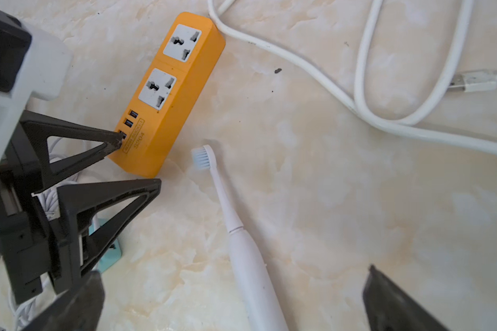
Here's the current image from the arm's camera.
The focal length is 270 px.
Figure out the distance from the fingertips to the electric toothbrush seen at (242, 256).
From the end effector fingertips to the electric toothbrush seen at (242, 256) it is 0.104 m.
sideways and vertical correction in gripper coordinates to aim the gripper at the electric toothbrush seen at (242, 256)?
Aligning the claw with the electric toothbrush seen at (242, 256) in the gripper frame takes 0.006 m right and 0.071 m down.
